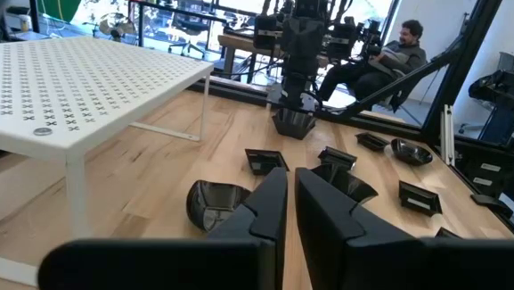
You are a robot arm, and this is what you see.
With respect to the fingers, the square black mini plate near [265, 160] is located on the left.
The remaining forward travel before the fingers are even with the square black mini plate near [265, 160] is 33 cm.
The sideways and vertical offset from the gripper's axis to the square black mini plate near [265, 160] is 1 cm to the left and 15 cm down.
